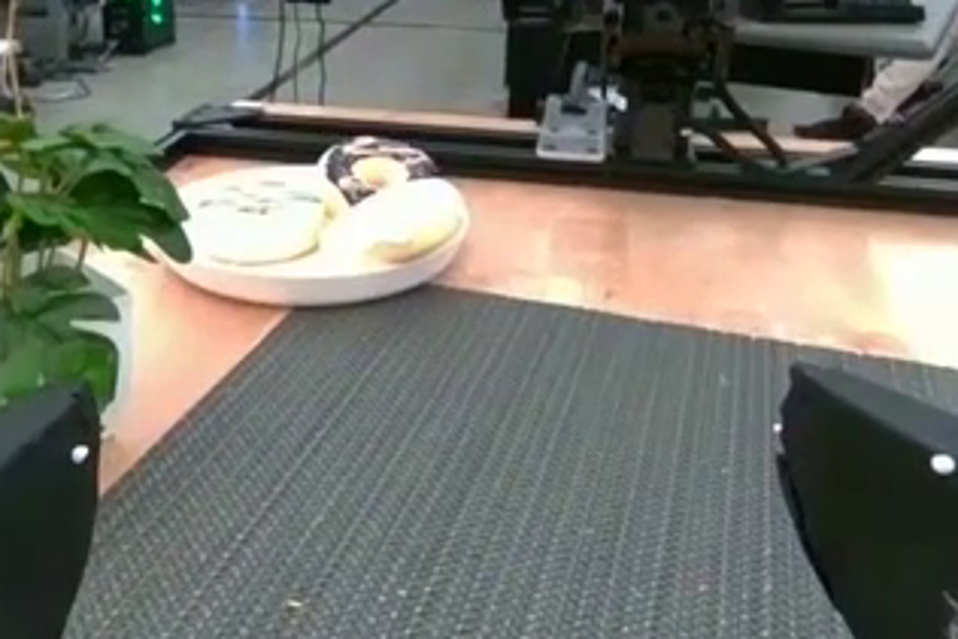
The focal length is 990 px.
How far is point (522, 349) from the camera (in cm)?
49.6
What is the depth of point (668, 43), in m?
0.695
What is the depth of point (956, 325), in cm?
52.3
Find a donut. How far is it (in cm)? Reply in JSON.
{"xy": [371, 165], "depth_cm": 64.5}
